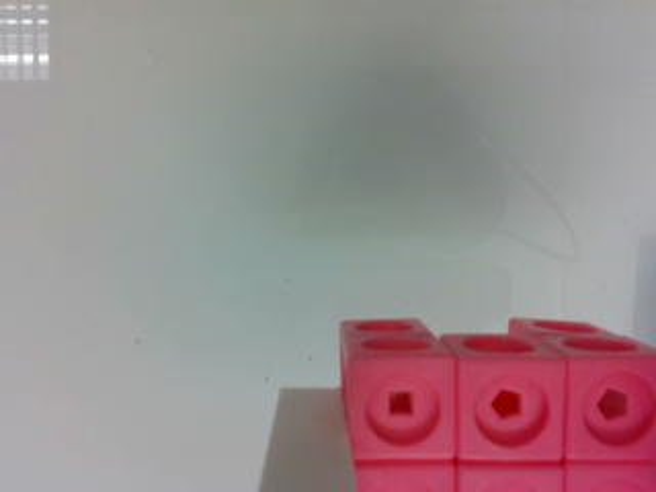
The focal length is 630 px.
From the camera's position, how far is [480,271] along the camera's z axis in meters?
1.51

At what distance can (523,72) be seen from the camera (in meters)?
1.50

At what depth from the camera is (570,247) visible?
1516 mm

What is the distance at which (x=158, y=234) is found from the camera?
1.48 m

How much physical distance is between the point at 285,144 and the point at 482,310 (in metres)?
0.62

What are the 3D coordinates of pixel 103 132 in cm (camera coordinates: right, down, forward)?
(-52.5, -26.2, 147.1)

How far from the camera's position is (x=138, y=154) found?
4.841ft

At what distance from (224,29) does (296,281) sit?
0.61 m

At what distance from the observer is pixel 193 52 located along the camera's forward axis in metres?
1.47

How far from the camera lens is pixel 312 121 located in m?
1.49

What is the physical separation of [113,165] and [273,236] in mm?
407

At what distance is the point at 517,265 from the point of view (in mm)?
1513

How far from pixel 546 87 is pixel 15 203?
1.27m

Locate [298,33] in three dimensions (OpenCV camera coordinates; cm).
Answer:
(-7.3, -49.4, 147.6)

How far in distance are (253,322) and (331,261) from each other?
0.776 ft

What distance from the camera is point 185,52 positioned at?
57.86 inches

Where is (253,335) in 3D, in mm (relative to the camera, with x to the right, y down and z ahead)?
(-182, 215, 1499)

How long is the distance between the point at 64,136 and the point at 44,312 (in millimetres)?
414
